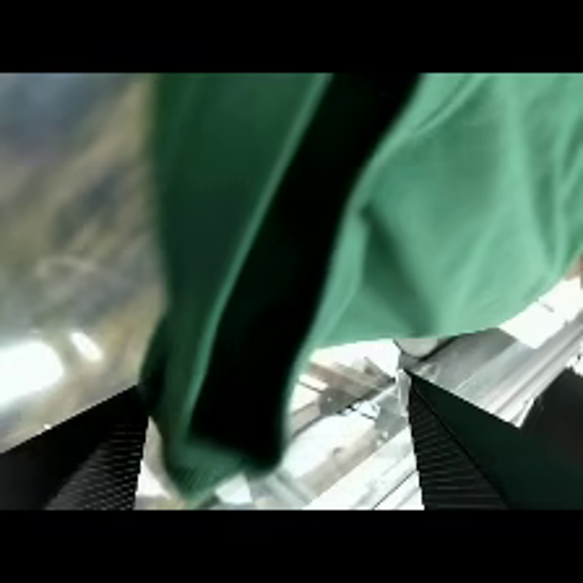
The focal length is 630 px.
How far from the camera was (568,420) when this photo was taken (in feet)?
2.098

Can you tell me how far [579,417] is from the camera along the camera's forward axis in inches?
24.96

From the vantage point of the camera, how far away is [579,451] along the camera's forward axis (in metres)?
0.637
